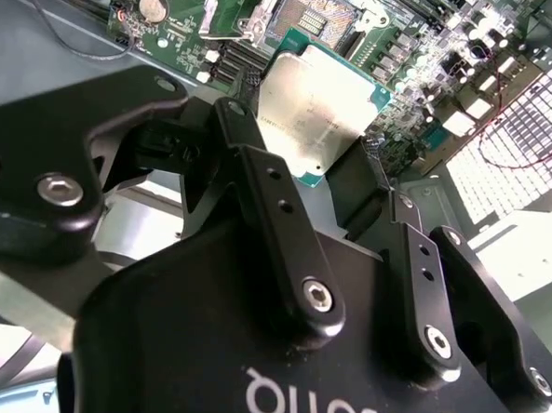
How far from the camera would you say the surface at x=527, y=51 is? In centimetres, please. No need to be exact. -> Looks like 28 cm.
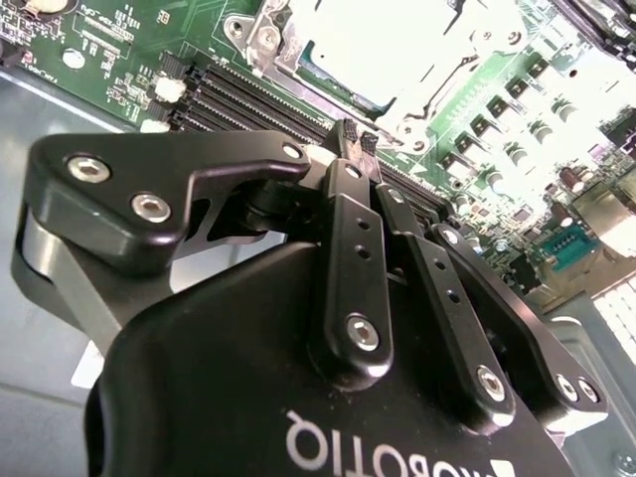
How far from the camera would you say the surface at x=334, y=189 is? In centimetres, please. No need to be exact. -> Looks like 11 cm.
